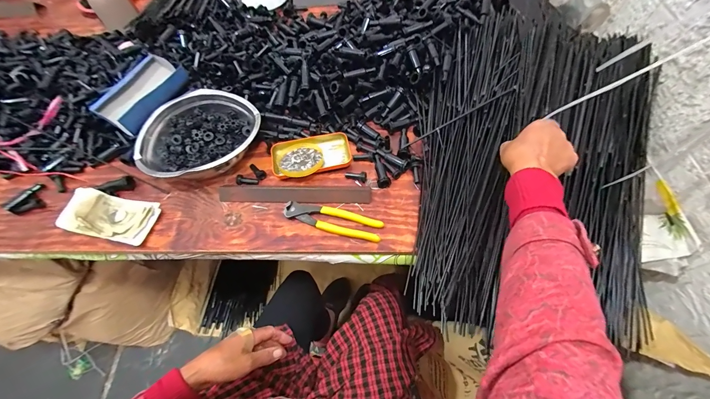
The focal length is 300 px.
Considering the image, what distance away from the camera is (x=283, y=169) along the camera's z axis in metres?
0.541

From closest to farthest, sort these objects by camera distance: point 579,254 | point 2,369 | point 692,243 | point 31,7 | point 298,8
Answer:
point 579,254
point 692,243
point 298,8
point 31,7
point 2,369

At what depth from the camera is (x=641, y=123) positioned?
0.521m

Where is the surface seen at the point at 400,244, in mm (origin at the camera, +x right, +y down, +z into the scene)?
(74, 73, 490)

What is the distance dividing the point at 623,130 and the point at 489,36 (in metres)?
0.300

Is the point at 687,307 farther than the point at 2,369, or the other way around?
the point at 2,369

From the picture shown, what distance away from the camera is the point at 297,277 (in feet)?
2.330

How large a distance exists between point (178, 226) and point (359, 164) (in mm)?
339

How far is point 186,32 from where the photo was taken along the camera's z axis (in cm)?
70.0

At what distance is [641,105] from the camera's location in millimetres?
521

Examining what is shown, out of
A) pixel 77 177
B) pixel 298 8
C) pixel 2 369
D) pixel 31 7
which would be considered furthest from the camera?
pixel 2 369

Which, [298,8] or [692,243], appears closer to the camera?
[692,243]

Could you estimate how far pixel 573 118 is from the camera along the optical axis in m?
0.477

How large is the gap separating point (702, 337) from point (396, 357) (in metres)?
0.478

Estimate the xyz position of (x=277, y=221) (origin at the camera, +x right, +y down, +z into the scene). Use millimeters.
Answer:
(-133, 38, 515)

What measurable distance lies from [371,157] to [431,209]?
0.151 metres

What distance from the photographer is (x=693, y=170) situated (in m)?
0.481

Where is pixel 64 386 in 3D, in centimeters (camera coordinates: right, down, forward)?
(-113.3, 72.9, 116.9)

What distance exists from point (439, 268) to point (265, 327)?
307 millimetres

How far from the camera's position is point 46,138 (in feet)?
1.986

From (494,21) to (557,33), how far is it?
5.25 inches

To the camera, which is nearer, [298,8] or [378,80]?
[378,80]

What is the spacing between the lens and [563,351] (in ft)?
0.712
